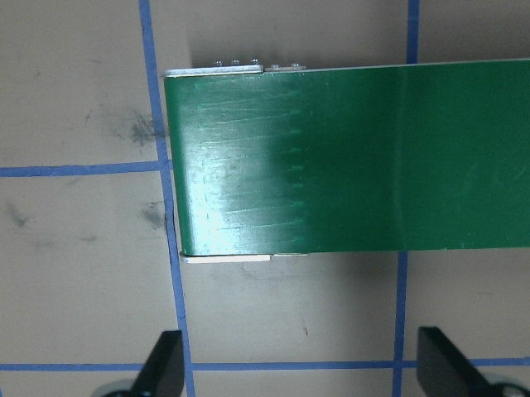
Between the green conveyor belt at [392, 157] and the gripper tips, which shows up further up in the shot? The green conveyor belt at [392, 157]
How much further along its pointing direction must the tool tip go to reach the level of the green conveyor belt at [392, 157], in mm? 161 mm
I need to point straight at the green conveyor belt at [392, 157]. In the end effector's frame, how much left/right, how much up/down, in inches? Right by 3.6 in, up by 3.0 in
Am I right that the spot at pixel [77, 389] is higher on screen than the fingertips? No
